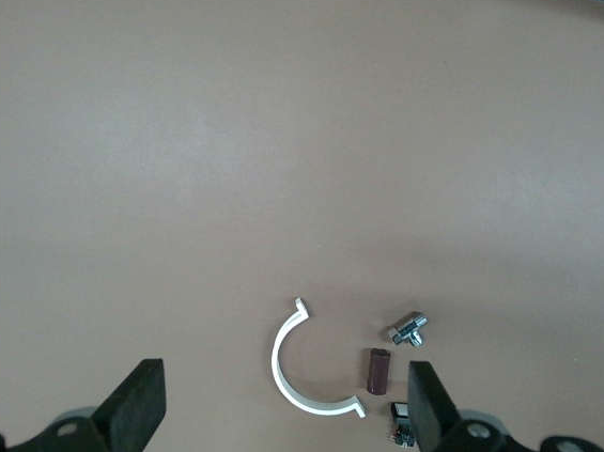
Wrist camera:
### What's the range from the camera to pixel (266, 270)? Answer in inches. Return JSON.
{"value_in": 24.2}

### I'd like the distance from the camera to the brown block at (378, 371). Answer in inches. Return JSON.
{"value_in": 23.8}

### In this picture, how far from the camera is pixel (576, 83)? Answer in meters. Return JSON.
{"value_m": 0.583}

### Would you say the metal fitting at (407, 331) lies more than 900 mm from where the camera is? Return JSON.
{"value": false}

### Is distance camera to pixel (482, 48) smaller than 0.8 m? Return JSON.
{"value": true}

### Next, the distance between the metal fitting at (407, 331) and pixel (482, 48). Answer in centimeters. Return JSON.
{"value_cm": 42.1}

